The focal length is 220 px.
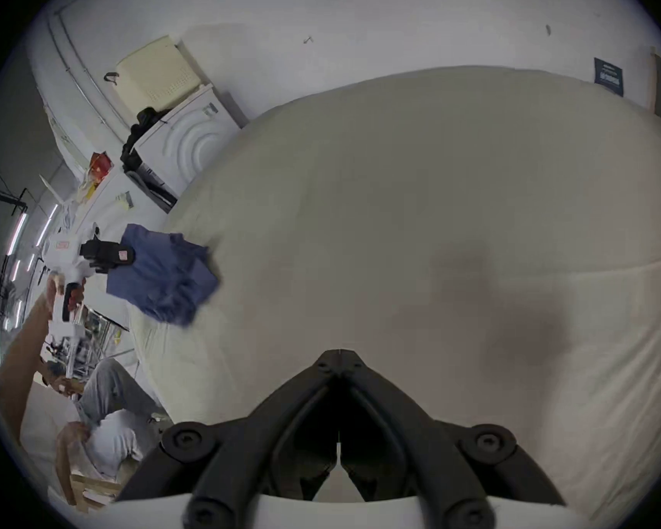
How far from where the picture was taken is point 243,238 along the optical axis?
32.8cm

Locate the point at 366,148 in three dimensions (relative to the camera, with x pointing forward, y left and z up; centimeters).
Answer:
(31.9, -5.7, 18.8)

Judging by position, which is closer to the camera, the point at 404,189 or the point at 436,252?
the point at 436,252

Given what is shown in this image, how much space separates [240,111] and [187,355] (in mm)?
1407

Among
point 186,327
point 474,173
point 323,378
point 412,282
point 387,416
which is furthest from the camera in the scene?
point 186,327

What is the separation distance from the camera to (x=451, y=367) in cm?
13.1

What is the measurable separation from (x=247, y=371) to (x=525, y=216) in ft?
1.059

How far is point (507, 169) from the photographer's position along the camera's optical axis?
7.27 inches

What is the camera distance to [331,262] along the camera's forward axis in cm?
22.7

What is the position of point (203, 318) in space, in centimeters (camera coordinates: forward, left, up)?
(28.1, 18.5, -7.9)

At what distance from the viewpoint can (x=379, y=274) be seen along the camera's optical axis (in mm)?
196

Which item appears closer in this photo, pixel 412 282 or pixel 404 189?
pixel 412 282

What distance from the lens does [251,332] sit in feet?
0.744

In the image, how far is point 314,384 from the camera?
0.078m

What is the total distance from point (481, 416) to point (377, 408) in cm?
11.1

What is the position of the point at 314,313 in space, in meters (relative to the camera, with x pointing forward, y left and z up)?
(0.204, 0.015, -0.047)

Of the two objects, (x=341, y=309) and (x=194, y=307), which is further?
(x=194, y=307)

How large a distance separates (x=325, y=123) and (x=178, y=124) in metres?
0.850

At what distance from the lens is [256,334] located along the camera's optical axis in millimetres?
223

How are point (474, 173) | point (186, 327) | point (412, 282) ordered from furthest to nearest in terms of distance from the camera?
1. point (186, 327)
2. point (474, 173)
3. point (412, 282)

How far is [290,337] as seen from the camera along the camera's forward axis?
0.203 metres

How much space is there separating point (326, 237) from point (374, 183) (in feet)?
0.315

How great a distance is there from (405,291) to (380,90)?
2.095 ft
